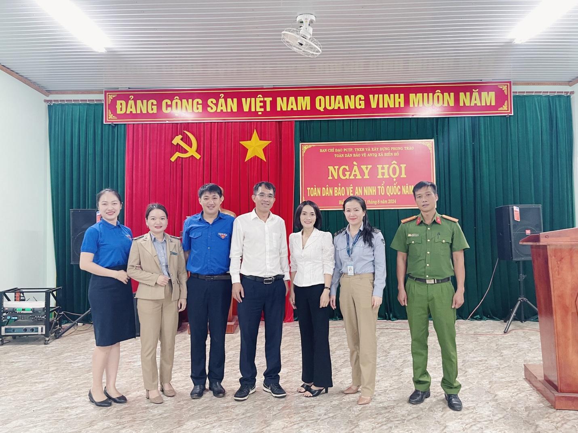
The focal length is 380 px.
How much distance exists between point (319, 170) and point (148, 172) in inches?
87.8

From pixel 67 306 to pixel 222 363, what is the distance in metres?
3.41

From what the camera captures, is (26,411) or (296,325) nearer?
(26,411)

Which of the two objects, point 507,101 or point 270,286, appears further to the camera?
point 507,101

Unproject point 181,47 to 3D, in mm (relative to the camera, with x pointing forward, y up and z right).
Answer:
(3924, 1727, -1097)

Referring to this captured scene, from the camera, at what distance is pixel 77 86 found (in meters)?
4.99

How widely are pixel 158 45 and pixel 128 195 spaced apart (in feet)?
6.45

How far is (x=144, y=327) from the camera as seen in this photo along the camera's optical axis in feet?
8.00

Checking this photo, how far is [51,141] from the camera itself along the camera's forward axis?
16.6 feet

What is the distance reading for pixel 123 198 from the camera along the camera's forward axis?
5082 mm

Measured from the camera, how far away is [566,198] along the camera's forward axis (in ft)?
15.6

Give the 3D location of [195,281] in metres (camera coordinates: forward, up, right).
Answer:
(2.55, -0.43, -0.62)

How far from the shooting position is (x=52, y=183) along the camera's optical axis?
5035 millimetres

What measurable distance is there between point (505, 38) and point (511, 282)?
2.84 metres

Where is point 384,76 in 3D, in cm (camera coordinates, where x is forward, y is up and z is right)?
(466, 170, 116)

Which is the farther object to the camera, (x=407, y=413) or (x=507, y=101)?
(x=507, y=101)

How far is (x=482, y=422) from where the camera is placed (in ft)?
7.18

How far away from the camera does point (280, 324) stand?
2543 mm

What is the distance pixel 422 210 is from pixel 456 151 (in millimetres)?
2822

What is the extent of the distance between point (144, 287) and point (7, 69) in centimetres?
371

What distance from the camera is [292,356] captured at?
344cm
